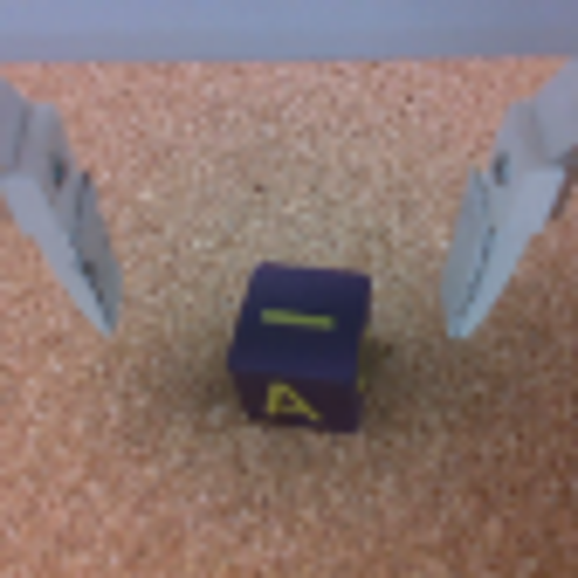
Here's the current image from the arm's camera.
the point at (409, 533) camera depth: 19 cm
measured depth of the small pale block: no small pale block visible
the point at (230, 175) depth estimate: 27 cm
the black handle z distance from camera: not in this picture
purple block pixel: (299, 354)
